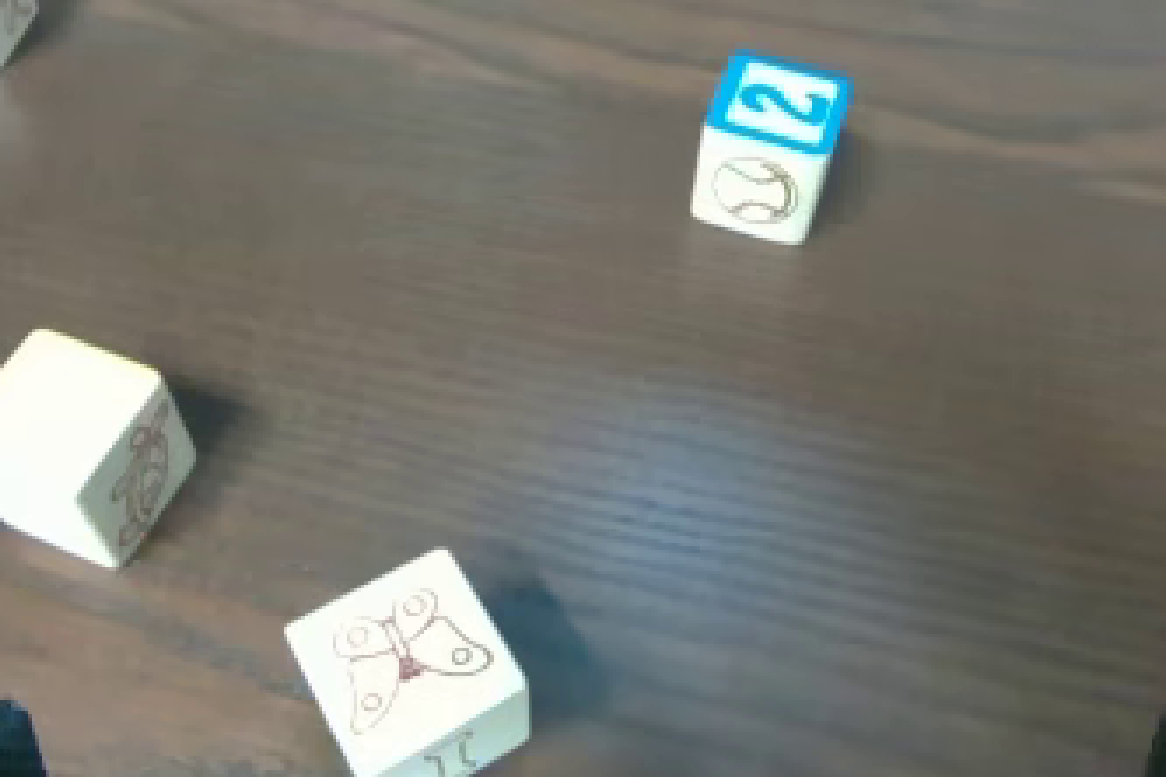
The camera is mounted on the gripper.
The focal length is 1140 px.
- For a two-finger grasp, how wide is the white block seen at x=404, y=659?
- 0.030 m
- Depth estimate for the white block seen at x=404, y=659, please.
- 0.183 m
